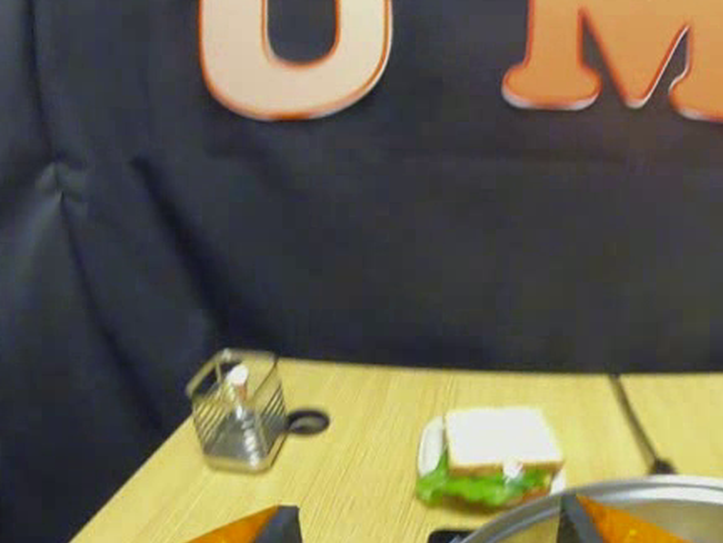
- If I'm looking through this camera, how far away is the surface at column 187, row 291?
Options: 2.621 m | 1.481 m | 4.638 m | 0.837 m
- 0.837 m
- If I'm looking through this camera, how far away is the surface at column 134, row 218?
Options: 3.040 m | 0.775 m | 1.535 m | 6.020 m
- 0.775 m
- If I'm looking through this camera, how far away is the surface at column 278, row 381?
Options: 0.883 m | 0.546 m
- 0.546 m
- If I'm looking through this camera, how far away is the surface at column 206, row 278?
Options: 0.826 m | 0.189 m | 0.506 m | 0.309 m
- 0.826 m
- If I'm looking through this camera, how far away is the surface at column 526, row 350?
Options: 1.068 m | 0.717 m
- 0.717 m
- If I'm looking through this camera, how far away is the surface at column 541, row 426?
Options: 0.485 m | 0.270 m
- 0.485 m
